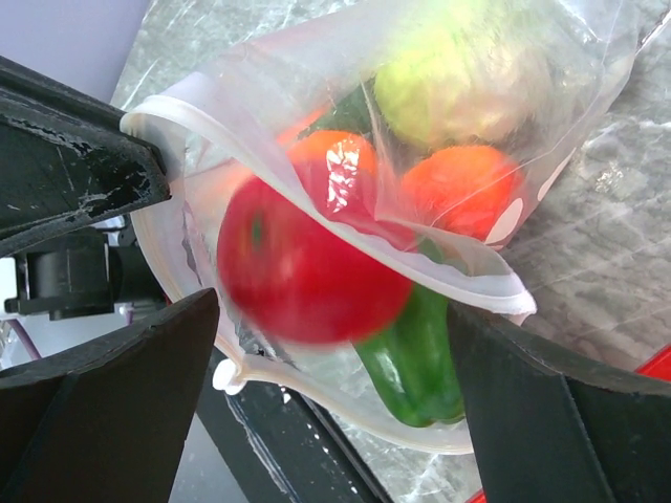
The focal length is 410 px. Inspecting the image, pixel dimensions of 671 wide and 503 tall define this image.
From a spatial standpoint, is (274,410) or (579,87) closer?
(579,87)

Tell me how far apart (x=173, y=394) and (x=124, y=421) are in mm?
24

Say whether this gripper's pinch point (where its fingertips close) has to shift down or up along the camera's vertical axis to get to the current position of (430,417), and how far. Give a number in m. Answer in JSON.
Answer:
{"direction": "down", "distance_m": 0.059}

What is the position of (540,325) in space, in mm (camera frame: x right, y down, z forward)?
(126, 49, 262)

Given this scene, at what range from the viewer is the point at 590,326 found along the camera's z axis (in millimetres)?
247

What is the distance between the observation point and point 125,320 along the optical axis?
0.537m

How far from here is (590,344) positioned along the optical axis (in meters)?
0.247

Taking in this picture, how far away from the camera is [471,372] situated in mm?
118

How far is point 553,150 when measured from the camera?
24.9cm

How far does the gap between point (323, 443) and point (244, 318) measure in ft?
0.816

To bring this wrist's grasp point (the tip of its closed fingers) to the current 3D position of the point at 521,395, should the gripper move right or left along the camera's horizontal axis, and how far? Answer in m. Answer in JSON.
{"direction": "right", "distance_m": 0.042}

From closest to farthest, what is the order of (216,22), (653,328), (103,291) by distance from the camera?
1. (653,328)
2. (103,291)
3. (216,22)

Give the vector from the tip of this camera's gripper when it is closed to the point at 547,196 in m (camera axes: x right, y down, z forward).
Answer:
(0.135, -0.052, 0.111)

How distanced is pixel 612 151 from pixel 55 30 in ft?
2.001

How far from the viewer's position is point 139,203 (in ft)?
0.298

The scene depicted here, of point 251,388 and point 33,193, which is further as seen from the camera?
point 251,388

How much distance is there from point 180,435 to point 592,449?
106 mm

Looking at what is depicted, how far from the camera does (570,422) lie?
0.217ft

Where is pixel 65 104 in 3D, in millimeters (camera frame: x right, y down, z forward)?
(-57, -30, 83)

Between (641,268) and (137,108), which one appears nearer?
(137,108)

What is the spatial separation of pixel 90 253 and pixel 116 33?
1.118 feet

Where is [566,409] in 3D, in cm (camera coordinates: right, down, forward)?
(3.7, 2.6, 6.7)

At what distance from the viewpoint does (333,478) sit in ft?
1.148

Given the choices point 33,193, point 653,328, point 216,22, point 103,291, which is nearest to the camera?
point 33,193

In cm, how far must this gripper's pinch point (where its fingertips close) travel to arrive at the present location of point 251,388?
29.4

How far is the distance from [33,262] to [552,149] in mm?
413

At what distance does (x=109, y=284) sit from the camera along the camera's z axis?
39.6 cm
